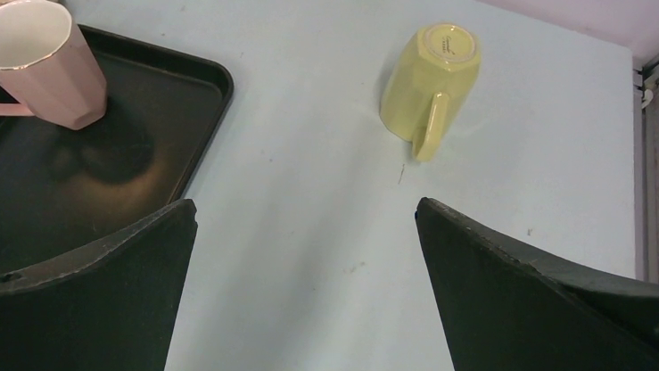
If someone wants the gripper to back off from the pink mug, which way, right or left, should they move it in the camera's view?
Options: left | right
right
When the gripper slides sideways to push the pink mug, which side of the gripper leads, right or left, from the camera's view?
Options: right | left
left
